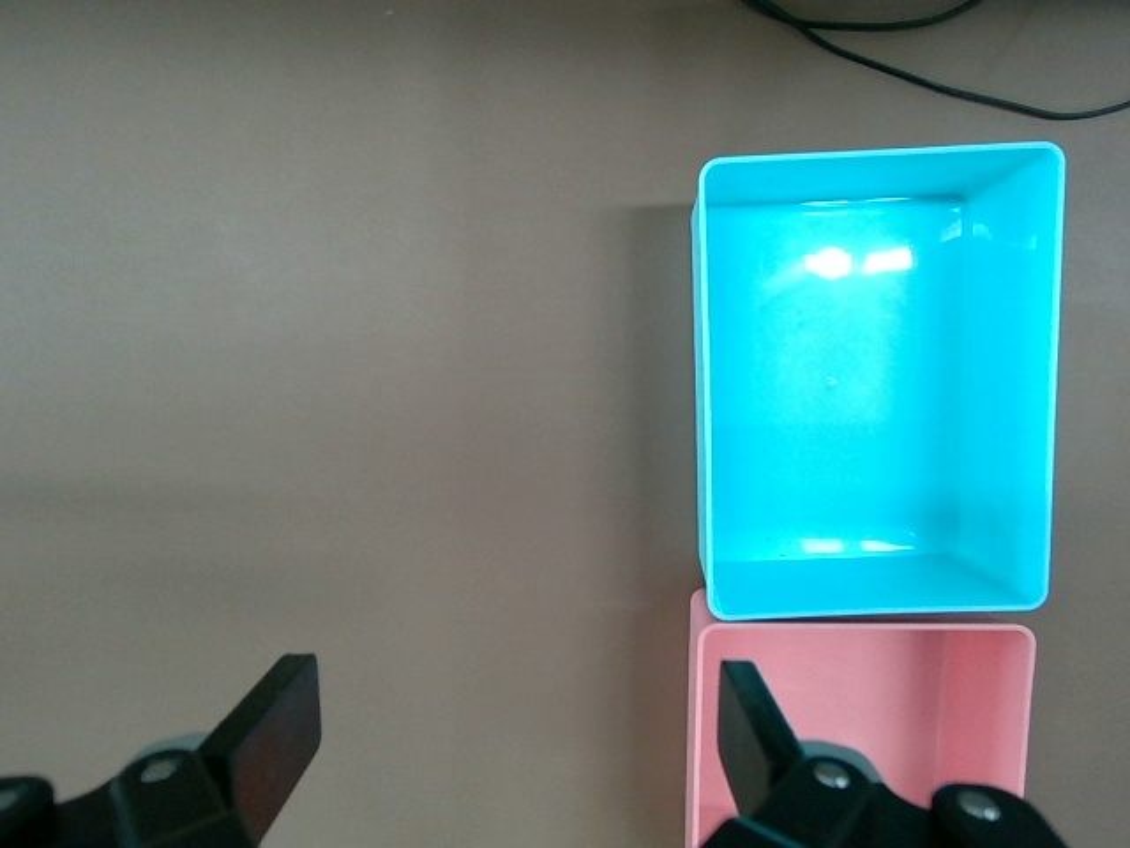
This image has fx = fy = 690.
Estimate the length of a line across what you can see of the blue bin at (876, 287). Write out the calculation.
Real size: about 32.1 cm
Edge pixels: (877, 150), (887, 611)
Apparent size = sqrt((887 - 877)^2 + (611 - 150)^2) = 461 px
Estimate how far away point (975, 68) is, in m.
0.53
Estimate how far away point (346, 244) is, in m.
0.56
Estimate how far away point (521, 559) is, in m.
0.59
